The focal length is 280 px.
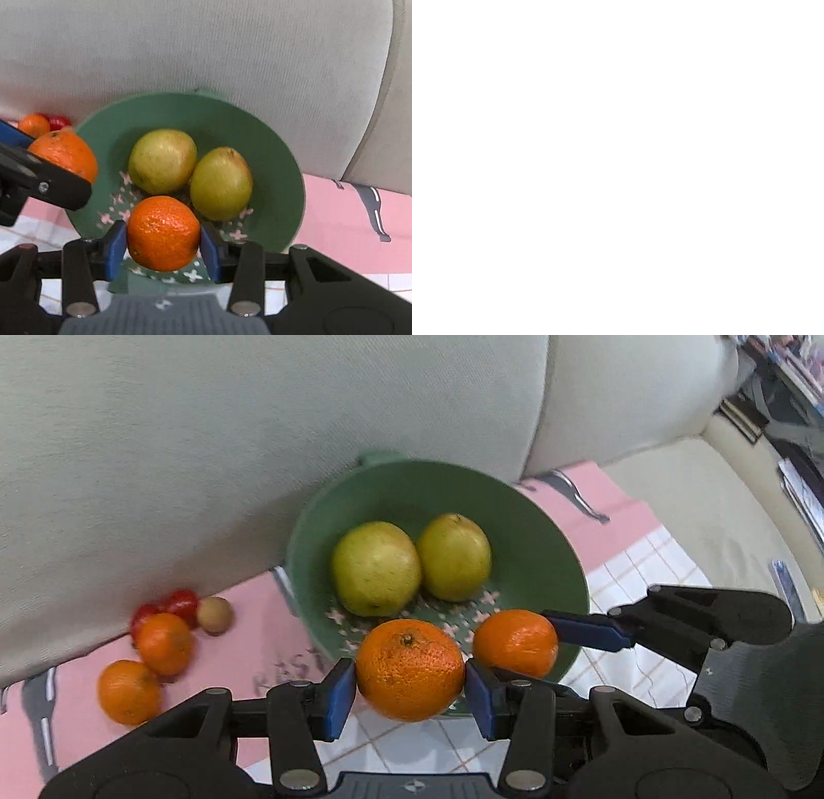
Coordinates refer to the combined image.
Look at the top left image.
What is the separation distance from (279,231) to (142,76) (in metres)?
0.220

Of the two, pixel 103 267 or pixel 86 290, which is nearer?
pixel 86 290

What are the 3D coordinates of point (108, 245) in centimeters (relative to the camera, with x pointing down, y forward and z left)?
(2.9, 9.7, 3.6)

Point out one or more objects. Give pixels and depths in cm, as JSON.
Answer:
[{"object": "green bowl", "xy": [277, 168], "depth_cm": 27.2}, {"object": "smaller orange", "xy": [163, 234], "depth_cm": 11.8}]

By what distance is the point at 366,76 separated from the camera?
0.895ft

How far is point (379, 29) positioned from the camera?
0.782 feet

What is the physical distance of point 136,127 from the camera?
0.278m

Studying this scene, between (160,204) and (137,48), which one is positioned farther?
(137,48)

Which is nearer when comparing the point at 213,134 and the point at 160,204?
the point at 160,204

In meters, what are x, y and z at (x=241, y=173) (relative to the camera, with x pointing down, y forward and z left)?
(0.006, 0.264, -0.034)

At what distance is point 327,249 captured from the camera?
11.68 inches

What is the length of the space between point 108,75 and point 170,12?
0.351 feet

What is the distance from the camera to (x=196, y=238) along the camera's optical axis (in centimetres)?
12.5

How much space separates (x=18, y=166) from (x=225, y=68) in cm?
23.5

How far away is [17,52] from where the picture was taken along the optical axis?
280 millimetres

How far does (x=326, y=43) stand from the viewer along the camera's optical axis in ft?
0.852

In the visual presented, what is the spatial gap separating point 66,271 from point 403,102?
373mm

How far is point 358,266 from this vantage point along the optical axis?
0.293 m
